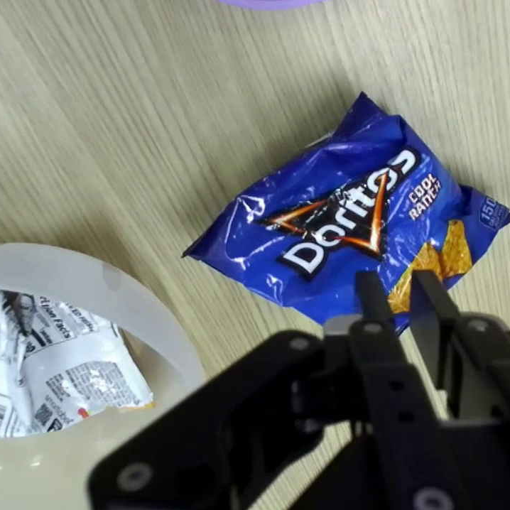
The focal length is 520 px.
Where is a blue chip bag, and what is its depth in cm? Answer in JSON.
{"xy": [360, 208], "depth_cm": 24.9}
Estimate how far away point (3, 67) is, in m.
0.246
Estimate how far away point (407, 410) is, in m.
0.092
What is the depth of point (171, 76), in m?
0.256
